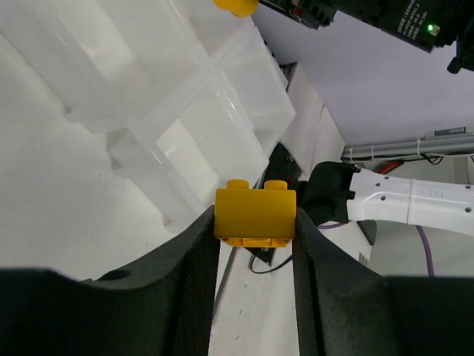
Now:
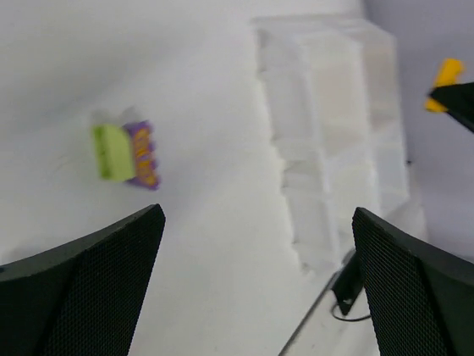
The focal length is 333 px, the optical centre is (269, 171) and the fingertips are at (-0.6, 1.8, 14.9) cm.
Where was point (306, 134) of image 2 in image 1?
[97, 97]
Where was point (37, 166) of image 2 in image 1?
out of view
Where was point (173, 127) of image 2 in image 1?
out of view
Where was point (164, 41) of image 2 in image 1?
out of view
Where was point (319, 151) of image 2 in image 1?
[125, 114]
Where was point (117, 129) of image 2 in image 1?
out of view
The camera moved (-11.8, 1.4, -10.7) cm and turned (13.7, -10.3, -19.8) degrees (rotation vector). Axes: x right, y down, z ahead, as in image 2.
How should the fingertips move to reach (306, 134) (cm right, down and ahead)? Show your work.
Match in image 1: (97, 97)
Lens distortion: small
With the camera's turn undone = (97, 97) rotated by (-13.7, 10.3, 19.8) degrees = (189, 140)
Shift in x = 189 - 306 = -117 px
Pixels from centre = 189 - 269 = -80 px
Depth = (focal length * move right - pixels from centre * move ahead) / shift = (333 * (-11.8) - (-80) * (-10.7)) / (-117) = (-3929.4 - 856) / (-117) = -4785.4 / (-117) = 40.9 cm
Right of the camera = (x - centre x) * depth / focal length = (306 - 269) * 40.9 / 333 = 4.5 cm
Down from the camera = (y - centre y) * depth / focal length = (134 - 171) * 40.9 / 333 = -4.5 cm
Offset = (right, down, depth) - fingertips = (4.5, -4.5, 40.9) - (-0.6, 1.8, 14.9) = (5.1, -6.3, 26.0) cm
Between the fingers? no
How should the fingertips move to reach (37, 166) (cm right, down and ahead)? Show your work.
Match in image 1: out of view, so can't triangulate
Depth by eye ~ 26.0 cm
Right of the camera ~ -18.4 cm
Down from the camera ~ -0.4 cm
Offset = (right, down, depth) - fingertips = (-18.4, -0.4, 26.0) - (-0.6, 1.8, 14.9) = (-17.8, -2.2, 11.1) cm
Between the fingers? no
